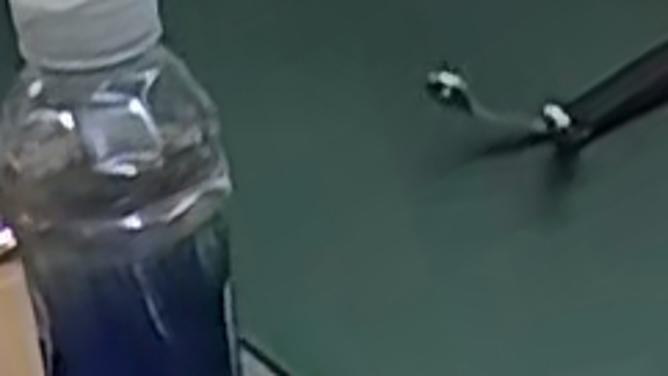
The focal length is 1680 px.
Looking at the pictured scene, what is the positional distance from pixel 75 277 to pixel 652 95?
19.76 inches

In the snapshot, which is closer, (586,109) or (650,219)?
(650,219)

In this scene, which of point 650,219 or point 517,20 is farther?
point 517,20

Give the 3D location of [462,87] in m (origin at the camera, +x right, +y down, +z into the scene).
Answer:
(0.065, -0.051, 0.856)

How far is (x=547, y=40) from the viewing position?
3.133ft

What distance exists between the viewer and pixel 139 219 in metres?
0.483

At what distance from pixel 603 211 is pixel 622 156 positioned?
56mm

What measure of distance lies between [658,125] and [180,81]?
44.9 cm

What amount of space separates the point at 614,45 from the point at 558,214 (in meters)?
0.185

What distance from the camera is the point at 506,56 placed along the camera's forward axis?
910 millimetres

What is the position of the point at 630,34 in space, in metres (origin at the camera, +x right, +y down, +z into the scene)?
(0.171, -0.088, 0.977)

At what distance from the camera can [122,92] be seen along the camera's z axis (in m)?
0.480

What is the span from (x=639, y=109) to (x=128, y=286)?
47.4 cm

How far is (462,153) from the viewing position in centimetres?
83.5

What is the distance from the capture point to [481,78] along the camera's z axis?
2.864 ft

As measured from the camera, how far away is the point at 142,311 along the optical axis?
500mm

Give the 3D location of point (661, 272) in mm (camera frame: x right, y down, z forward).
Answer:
(149, 38, 767)

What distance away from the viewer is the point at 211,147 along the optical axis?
0.496 m

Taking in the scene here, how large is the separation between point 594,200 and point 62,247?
394 mm

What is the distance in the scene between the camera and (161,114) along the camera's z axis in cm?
49.4
